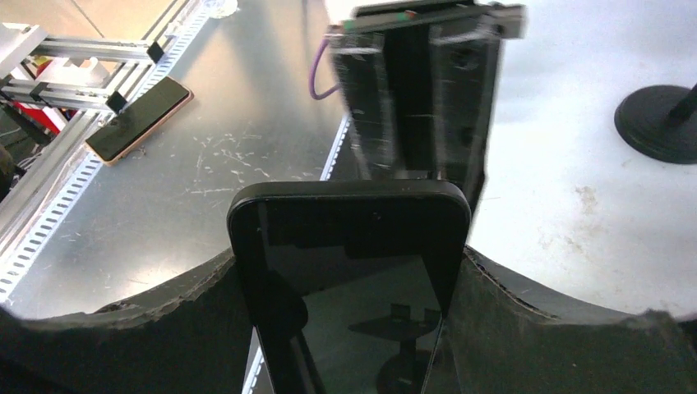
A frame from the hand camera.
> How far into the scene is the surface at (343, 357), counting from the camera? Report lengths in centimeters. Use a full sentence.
The surface at (343, 357) is at a depth of 12.9 cm.
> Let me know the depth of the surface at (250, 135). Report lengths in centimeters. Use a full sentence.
From the lens, the surface at (250, 135) is about 50.6 cm away.
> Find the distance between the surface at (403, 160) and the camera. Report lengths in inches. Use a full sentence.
Seen from the camera, the surface at (403, 160) lies at a depth of 6.8 in.
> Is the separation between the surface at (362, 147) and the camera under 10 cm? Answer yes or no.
no
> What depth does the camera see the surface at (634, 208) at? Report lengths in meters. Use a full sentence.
The z-distance from the camera to the surface at (634, 208) is 0.377 m.
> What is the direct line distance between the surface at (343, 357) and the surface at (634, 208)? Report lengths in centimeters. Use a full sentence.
The distance separating the surface at (343, 357) and the surface at (634, 208) is roughly 39.8 cm.
